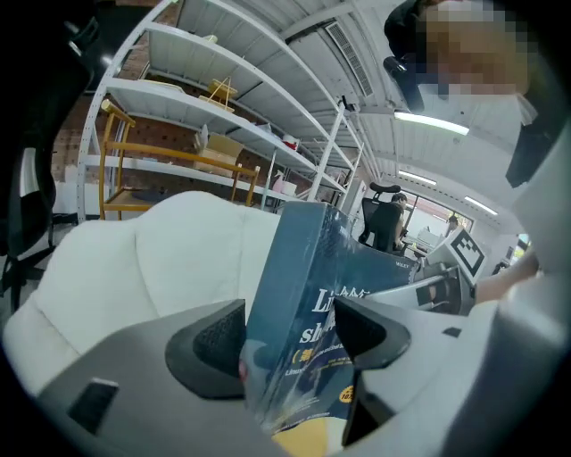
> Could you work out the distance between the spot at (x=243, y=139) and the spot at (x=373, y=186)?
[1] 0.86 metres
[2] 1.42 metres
[2]
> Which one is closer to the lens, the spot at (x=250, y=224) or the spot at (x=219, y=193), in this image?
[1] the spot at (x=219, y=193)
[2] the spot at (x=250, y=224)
[2]
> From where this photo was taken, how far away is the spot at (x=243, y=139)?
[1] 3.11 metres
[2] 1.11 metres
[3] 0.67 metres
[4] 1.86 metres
[2]
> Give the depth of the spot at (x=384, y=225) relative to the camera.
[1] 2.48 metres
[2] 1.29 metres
[2]
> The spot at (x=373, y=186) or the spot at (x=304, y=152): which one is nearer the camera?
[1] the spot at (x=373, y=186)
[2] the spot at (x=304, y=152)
[1]
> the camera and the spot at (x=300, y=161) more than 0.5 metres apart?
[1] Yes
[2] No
[1]
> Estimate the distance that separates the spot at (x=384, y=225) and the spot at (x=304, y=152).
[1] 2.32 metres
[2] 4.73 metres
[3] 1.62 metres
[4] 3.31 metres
[3]
